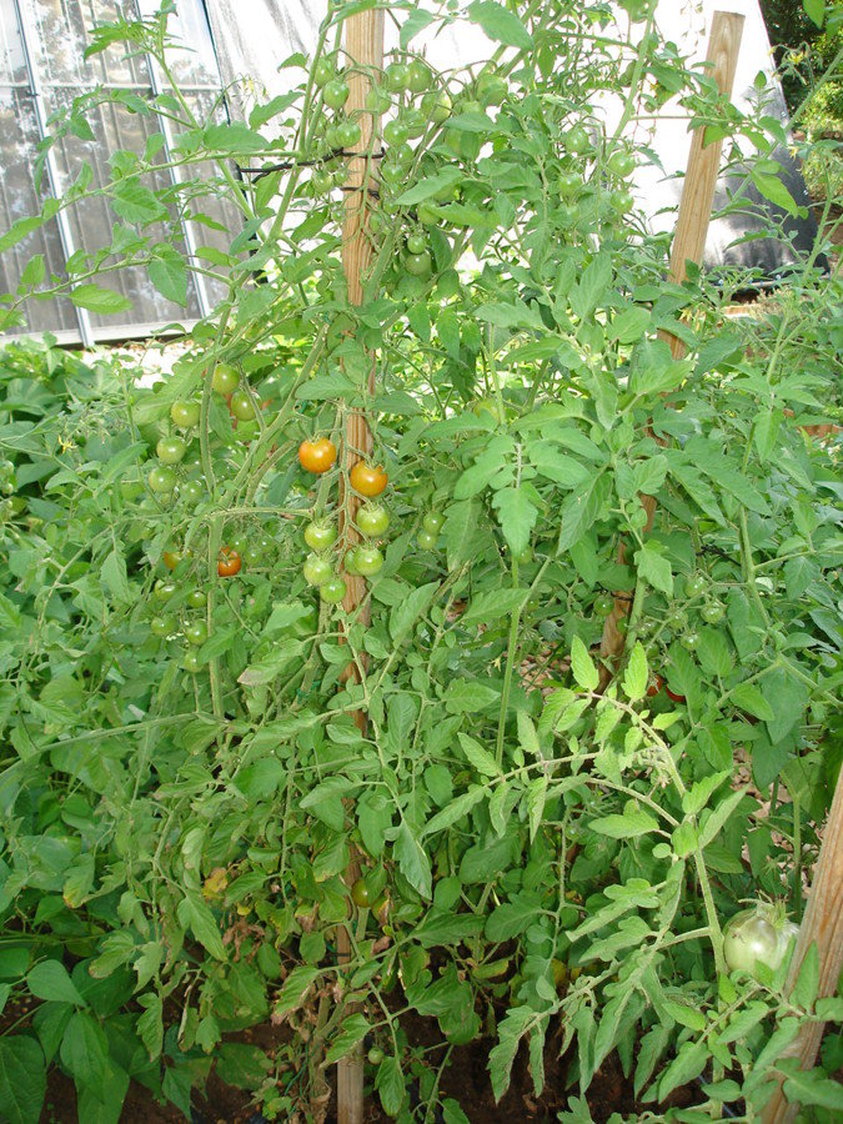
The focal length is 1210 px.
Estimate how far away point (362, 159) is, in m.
2.042
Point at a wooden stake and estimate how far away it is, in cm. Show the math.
Location: (691, 236)
Edge pixels: (611, 656), (731, 11)
Size in the image = sqrt((731 - 611)^2 + (656 - 11)^2) = 656 px
True size ≈ 125.0 cm
Depth = focal length * true size / size in the image = 1210 * 125.0 / 656 = 230.6 cm
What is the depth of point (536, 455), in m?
1.783
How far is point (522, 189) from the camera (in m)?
2.034
